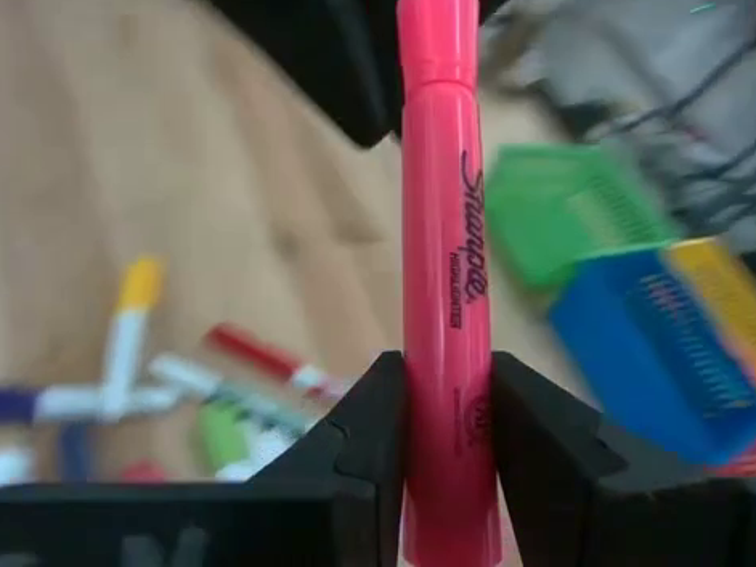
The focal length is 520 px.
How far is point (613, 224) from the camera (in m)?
0.478
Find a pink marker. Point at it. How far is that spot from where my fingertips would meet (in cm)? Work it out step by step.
Where the fingertips would meet: at (447, 370), depth ≈ 10.9 cm
Pink marker: at (442, 230), depth ≈ 9.9 cm
Ahead = object depth - fingertip depth = 9.9 - 10.9 = -1.0 cm
Right of the fingertips ≈ -0.2 cm
Down from the fingertips ≈ -2.8 cm
Total distance = √(ahead² + right² + down²) = √((-1.0)² + (-0.2)² + (-2.8)²) = 3.0 cm
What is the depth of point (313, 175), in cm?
36.6
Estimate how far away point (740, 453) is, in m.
0.324
